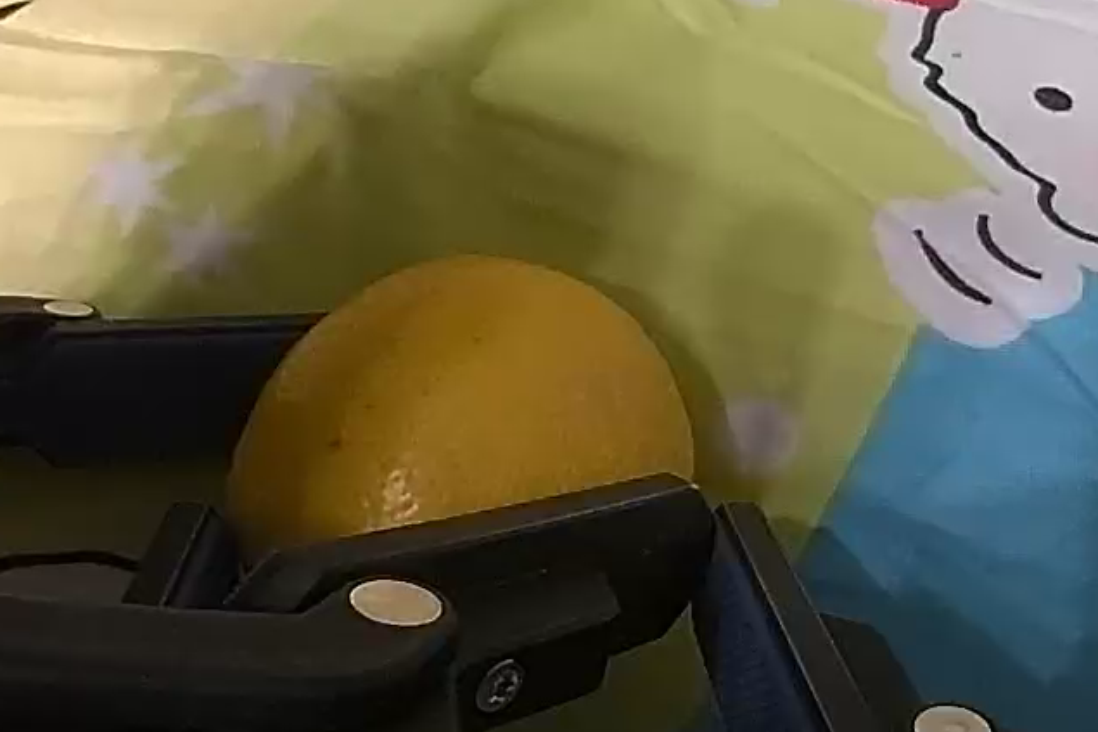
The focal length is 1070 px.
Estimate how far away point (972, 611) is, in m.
0.121
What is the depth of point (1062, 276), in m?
0.130
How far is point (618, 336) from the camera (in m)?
0.126
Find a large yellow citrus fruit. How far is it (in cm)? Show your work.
Position in the image: (469, 383)
Edge pixels: (248, 425), (658, 351)
Size in the image = √((658 − 248)² + (425 − 351)²) = 417 px
Physical size ≈ 4.9 cm
Distance from the camera = focal length × physical size / size in the image = 1070 × 4.9 / 417 = 12.6 cm
